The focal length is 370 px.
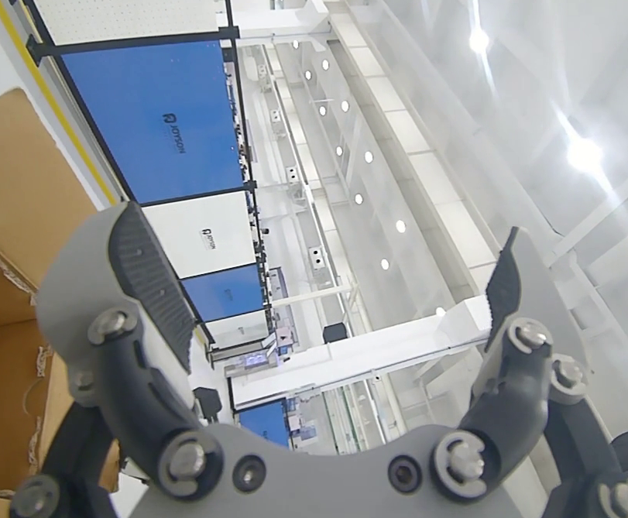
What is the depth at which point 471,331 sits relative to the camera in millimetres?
6179

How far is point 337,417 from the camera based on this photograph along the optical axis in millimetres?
8229

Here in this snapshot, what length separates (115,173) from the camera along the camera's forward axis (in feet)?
9.461

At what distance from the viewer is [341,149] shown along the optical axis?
28.767 ft

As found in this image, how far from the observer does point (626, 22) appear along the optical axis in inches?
136.02

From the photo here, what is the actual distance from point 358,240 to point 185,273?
4.967m

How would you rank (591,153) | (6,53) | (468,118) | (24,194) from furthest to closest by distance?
1. (468,118)
2. (591,153)
3. (6,53)
4. (24,194)

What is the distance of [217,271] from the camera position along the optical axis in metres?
4.435

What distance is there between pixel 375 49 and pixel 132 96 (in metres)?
6.846

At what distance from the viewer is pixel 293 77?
8787 mm

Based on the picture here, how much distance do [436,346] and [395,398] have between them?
202.3cm

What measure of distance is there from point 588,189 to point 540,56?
1.922m

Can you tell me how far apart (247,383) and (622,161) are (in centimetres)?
668.7

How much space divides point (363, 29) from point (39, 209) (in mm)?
9019

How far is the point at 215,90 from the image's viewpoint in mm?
2455

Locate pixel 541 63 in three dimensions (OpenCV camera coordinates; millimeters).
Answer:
(3110, -2649, 4573)

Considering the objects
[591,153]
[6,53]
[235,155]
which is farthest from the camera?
[591,153]

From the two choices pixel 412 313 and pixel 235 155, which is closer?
pixel 235 155

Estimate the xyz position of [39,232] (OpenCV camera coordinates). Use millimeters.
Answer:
(-337, -32, 454)

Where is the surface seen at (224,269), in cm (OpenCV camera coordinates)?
(-104.7, 11.3, 442.8)

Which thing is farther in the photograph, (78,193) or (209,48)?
(209,48)

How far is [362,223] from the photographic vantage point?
28.560ft

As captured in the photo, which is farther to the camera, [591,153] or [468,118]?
[468,118]
